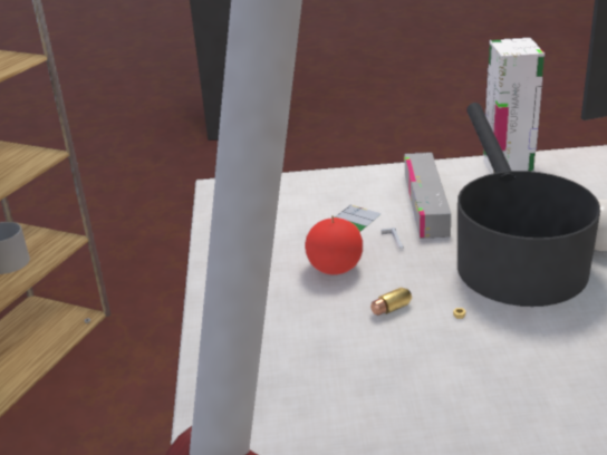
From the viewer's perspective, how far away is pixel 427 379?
2.724ft

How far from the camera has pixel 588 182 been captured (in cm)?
117.5

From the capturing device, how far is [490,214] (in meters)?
1.041

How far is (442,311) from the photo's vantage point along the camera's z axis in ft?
3.044

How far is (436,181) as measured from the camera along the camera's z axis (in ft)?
3.701

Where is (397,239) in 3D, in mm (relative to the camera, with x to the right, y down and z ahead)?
(126, 16, 1059)

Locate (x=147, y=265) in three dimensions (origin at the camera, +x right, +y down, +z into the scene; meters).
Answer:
(-0.424, 0.105, 2.216)

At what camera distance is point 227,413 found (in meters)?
0.541

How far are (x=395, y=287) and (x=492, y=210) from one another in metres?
0.178

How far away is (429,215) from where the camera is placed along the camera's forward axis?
41.33 inches

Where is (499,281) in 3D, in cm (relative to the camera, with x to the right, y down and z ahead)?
(22.9, 6.3, 92.0)

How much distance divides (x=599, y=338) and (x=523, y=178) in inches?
9.60

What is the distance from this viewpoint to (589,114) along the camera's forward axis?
3.488 ft

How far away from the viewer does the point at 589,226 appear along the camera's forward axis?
0.888 meters

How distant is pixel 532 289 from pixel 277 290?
0.307 meters

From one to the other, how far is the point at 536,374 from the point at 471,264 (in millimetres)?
167
